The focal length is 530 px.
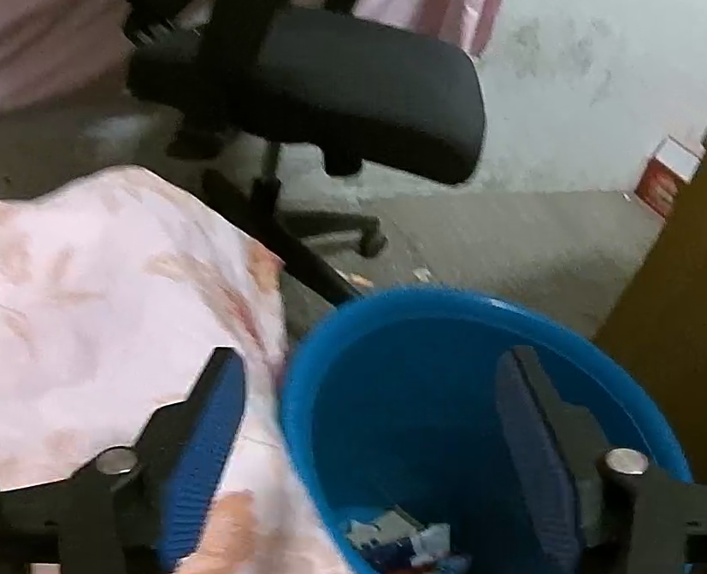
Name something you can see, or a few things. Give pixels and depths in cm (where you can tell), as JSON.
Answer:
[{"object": "blue plastic bin", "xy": [425, 400], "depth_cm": 41.9}, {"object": "black office chair", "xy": [296, 8]}, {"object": "pink floral cloth", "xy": [22, 298], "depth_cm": 19.1}]

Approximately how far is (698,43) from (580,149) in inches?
28.34

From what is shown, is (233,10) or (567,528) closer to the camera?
(567,528)

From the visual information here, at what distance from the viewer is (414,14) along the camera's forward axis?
102.2 centimetres

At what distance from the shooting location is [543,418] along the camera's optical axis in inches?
3.43

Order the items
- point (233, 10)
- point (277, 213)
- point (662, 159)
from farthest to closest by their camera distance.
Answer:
point (662, 159) > point (277, 213) > point (233, 10)

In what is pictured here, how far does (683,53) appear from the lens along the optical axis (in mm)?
1554

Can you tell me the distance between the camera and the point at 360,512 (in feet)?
1.60

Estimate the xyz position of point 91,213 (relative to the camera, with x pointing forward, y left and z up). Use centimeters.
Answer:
(22.9, 12.7, 3.2)

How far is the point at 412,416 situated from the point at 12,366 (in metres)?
0.32

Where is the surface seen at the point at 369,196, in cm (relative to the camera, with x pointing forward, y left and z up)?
(137.9, -4.3, 23.8)

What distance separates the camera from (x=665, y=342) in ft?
2.29

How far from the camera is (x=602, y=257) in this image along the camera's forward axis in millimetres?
1512

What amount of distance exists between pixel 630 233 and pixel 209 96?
1.69 meters

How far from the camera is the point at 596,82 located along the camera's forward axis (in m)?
1.46

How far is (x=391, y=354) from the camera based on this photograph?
0.37 m

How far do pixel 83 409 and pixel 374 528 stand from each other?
15.16 inches

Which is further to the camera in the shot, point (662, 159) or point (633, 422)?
point (662, 159)
